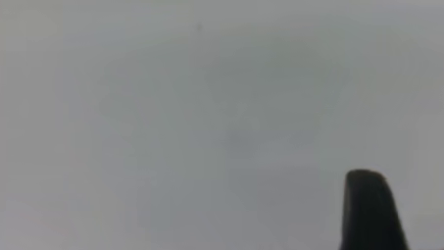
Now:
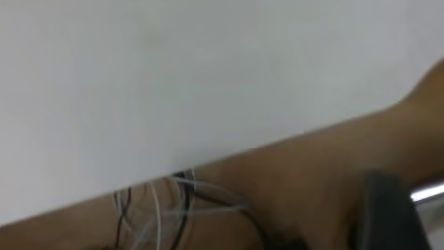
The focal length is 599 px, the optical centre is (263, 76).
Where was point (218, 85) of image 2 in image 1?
[290, 198]
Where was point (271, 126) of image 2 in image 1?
[331, 248]
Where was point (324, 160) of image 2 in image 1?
out of view
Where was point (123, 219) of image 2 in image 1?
out of view
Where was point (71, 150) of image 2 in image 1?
[147, 229]
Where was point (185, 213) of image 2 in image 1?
out of view
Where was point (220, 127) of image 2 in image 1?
[284, 238]
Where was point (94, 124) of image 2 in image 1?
[174, 209]
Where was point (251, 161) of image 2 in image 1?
out of view
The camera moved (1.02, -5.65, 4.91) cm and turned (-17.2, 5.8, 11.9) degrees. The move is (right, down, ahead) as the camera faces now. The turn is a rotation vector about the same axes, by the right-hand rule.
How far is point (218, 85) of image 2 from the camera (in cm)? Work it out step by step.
Match in image 1: (290, 198)
Lens distortion: small
Corrected for the turn = (290, 198) rotated by (17.2, -5.8, -11.9) degrees = (235, 16)
Disparity in y = 16 - 85 = -69 px
Pixels from centre = 16 - 76 = -60 px
Depth = (focal length * move down - pixels from centre * move ahead) / disparity = (599 * (-5.65) - (-60) * 4.91) / (-69) = (-3384.35 - (-294.6)) / (-69) = -3089.75 / (-69) = 44.8 cm
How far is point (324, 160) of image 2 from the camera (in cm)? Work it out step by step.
Match in image 1: out of view, so can't triangulate
Depth ≈ 130.9 cm
